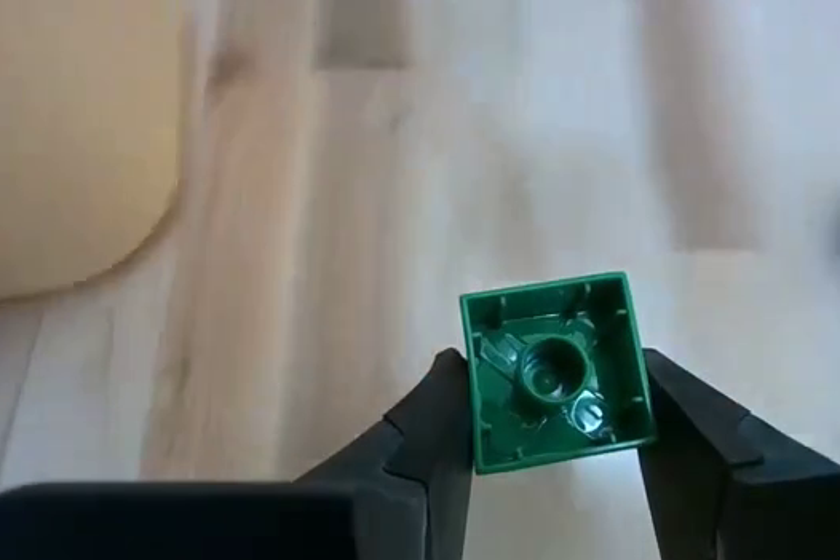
State which way the green block at column 562, row 407 must move sideways for it to be horizontally centred in the photo.
left
Is the green block at column 562, row 407 narrow enough to be grasped by fingers that can open only to 7 cm? (yes/no)
yes
